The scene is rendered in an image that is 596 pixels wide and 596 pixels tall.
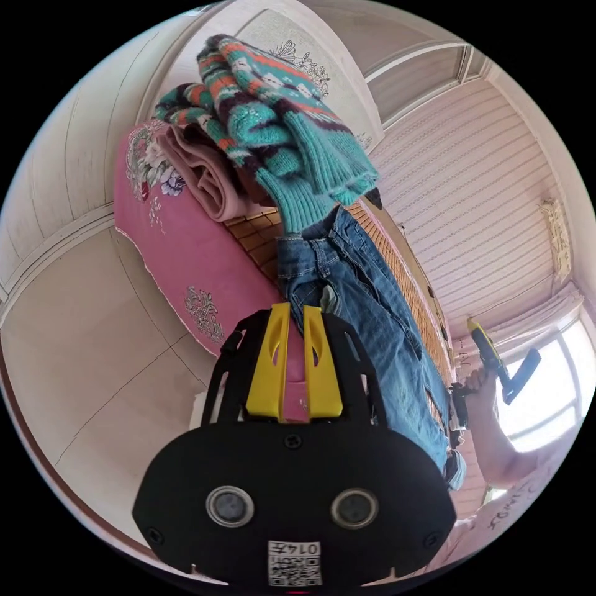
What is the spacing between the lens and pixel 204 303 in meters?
0.319

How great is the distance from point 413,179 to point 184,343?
2.713 metres

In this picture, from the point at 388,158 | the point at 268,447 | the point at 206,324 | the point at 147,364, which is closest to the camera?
the point at 268,447

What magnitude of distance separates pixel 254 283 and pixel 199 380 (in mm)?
629

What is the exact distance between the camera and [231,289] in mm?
261

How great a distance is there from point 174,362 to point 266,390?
0.764m

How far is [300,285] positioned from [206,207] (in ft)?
0.658

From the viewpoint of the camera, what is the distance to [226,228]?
0.253 meters

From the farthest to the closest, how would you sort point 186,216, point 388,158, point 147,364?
point 388,158, point 147,364, point 186,216

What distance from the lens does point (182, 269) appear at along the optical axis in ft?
0.983

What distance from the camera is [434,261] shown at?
6.306 ft

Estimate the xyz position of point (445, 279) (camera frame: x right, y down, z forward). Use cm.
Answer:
(205.0, -35.6, 194.1)

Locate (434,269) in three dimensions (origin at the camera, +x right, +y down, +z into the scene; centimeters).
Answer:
(186.3, -48.0, 197.6)

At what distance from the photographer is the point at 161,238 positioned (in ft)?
0.936

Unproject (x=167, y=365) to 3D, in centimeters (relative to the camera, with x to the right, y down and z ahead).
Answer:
(-54.8, 25.4, 57.2)

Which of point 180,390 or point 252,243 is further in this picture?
point 180,390

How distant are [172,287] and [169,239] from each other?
0.148 m

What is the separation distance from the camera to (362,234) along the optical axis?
519 millimetres

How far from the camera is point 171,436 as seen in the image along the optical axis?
0.459m

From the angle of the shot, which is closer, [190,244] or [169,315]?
[190,244]

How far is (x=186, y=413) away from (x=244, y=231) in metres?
0.735

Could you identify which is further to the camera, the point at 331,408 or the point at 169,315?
the point at 169,315

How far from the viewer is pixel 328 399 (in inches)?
2.52
